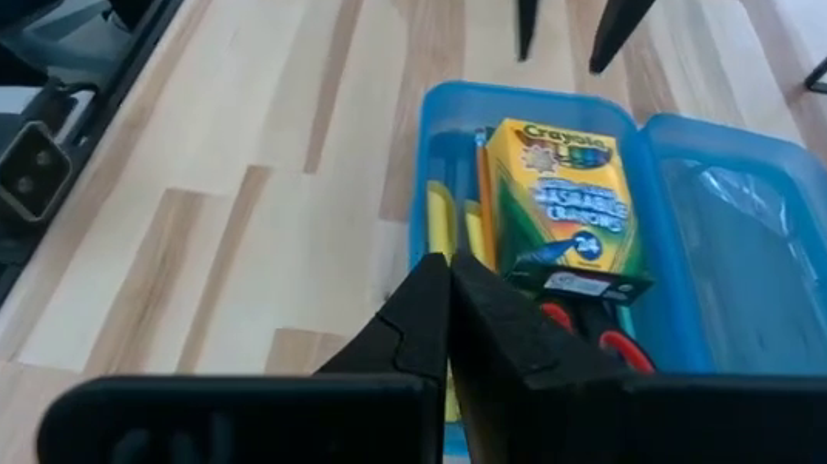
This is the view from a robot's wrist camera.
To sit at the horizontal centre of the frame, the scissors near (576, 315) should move left.
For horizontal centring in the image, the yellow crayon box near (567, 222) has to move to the left.
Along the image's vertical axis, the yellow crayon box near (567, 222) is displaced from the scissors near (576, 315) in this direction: up.
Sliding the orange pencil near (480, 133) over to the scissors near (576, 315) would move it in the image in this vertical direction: down.
